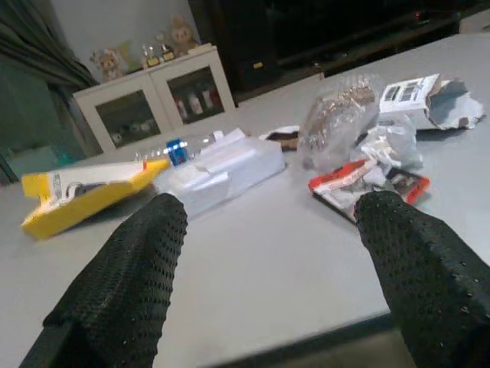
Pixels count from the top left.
**Question:** Along whichever side is longest, how long is the torn white carton at x=436, y=103?
(A) 149 millimetres
(B) 71 millimetres
(C) 102 millimetres
**Answer:** (C) 102 millimetres

